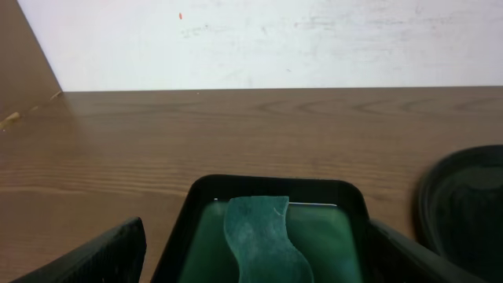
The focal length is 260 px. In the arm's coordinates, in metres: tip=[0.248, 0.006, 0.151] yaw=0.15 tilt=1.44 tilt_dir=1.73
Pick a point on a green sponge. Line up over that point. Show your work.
Green sponge: at (271, 262)
Going straight down, the gripper lands: below the image
Offset right in the image ≈ 0.012 m
Offset up in the image ≈ 0.068 m
Image right, in the arm's axes = (cos(yaw), sin(yaw)) = (cos(0.15), sin(0.15)) = (0.989, 0.149)
Image up, in the arm's axes = (-sin(yaw), cos(yaw)) = (-0.149, 0.989)
Move = offset right × image right + offset up × image up = 0.012 × (0.989, 0.149) + 0.068 × (-0.149, 0.989) = (0.002, 0.069) m
Target = tip + move = (0.248, 0.006) + (0.002, 0.069) = (0.250, 0.075) m
Length of the move = √(0.002² + 0.069²) = 0.069 m
Lined up before the move (within 0.02 m)? 0.069 ≥ 0.02, so no
